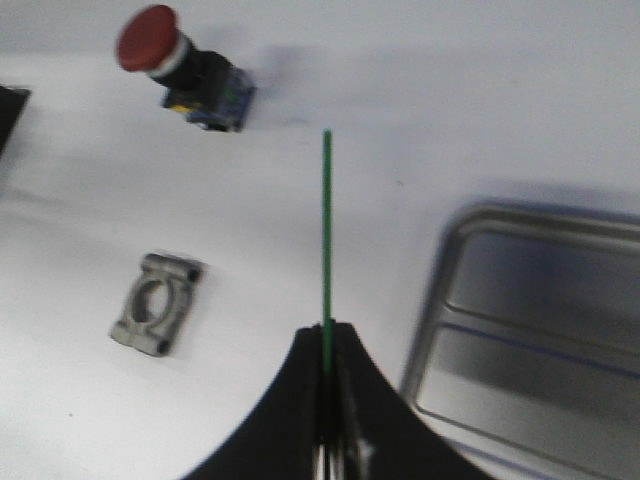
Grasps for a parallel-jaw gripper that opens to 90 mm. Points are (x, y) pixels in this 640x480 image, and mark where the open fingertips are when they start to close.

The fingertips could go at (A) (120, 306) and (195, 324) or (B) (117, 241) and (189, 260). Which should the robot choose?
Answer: A

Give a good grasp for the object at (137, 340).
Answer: [[126, 289], [199, 320]]

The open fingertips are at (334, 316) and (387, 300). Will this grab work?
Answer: No

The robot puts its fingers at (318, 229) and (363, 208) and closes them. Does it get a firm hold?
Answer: Yes

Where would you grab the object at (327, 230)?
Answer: [[314, 230], [367, 212]]

